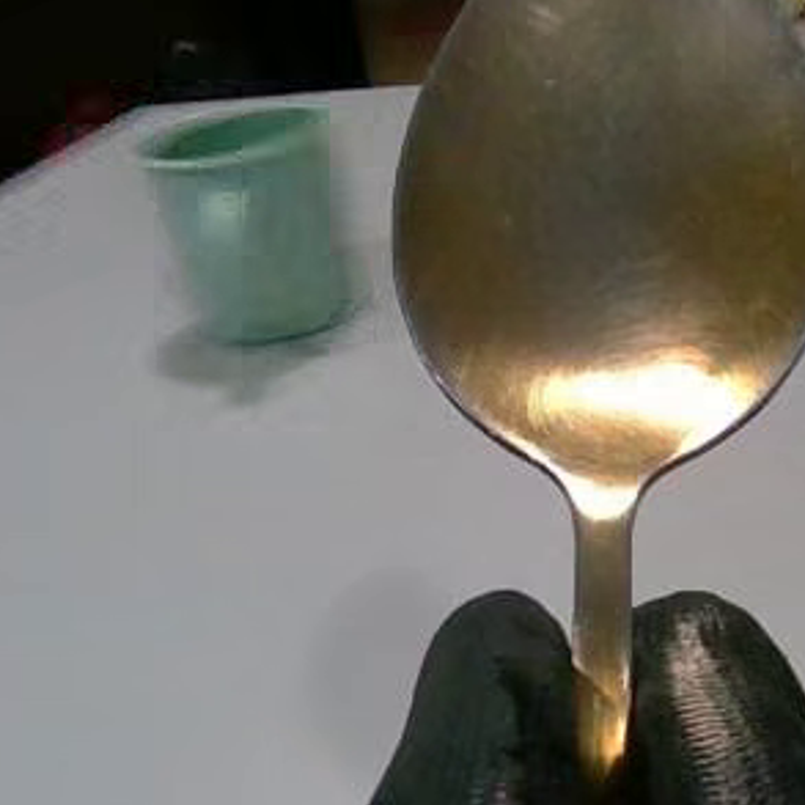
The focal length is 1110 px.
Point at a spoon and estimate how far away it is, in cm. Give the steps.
Location: (616, 232)
Edges: (394, 226), (769, 397)
Size in pixels = sqrt((769 - 394)^2 + (397 - 226)^2) = 412 px
True size ≈ 4.2 cm
Depth = focal length * true size / size in pixels = 1110 * 4.2 / 412 = 11.3 cm
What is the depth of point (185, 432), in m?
0.416
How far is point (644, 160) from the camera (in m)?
0.112
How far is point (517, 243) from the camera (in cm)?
11.3
